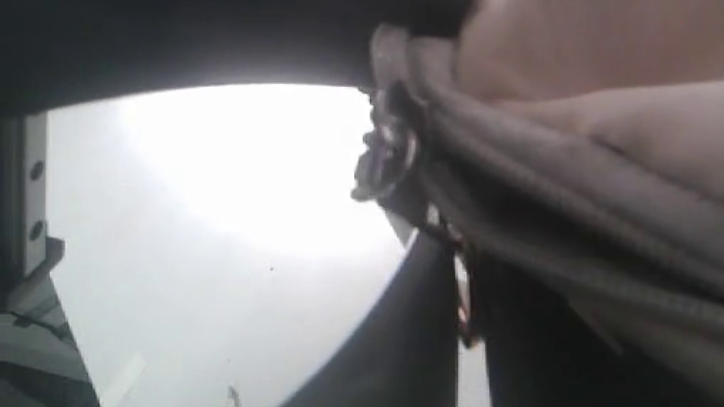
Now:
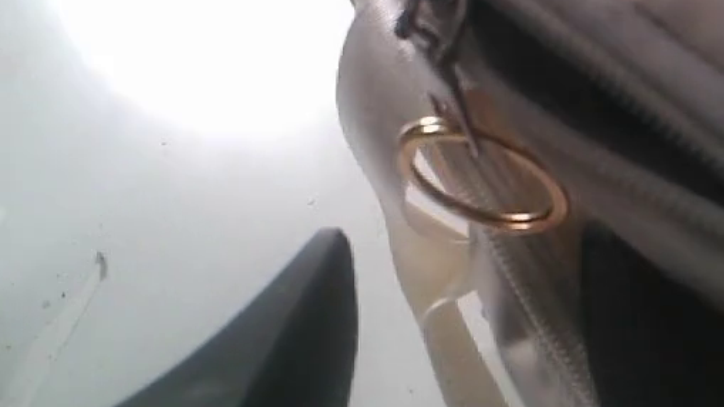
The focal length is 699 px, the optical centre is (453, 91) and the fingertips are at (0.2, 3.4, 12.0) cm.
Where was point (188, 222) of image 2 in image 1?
[304, 342]
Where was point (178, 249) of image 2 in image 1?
[299, 371]
